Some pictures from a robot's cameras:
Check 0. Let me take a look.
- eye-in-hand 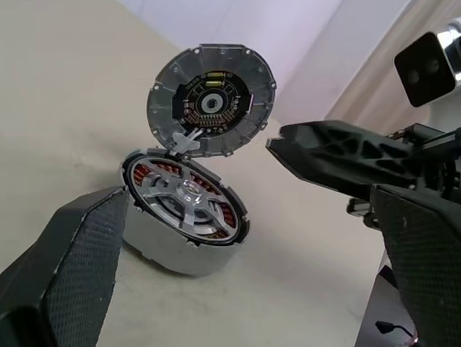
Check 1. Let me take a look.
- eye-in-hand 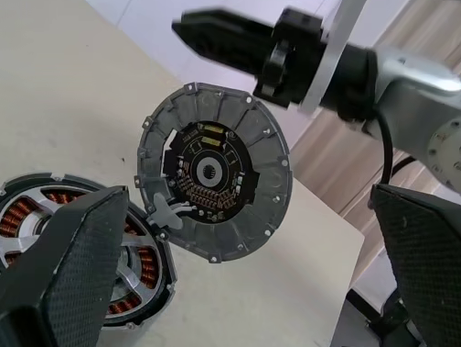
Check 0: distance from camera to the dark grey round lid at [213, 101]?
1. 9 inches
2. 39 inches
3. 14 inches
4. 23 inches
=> 1
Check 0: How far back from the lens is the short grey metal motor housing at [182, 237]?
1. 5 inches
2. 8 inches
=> 2
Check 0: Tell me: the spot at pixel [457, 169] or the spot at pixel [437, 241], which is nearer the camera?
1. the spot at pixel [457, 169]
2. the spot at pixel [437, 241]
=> 2
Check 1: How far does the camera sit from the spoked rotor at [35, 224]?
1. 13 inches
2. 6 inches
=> 2
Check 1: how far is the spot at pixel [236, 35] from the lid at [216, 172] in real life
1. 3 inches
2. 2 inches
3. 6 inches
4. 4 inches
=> 4
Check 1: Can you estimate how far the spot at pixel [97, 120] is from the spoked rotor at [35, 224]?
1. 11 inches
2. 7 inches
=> 2
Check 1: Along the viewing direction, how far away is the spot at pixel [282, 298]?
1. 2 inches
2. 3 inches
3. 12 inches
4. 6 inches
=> 3
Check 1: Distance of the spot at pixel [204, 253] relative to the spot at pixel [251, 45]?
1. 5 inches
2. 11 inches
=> 1
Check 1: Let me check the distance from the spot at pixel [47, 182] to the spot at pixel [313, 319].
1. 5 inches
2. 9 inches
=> 2
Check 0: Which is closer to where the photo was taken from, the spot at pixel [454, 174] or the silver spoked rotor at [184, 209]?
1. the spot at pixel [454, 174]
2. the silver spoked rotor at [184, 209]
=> 1
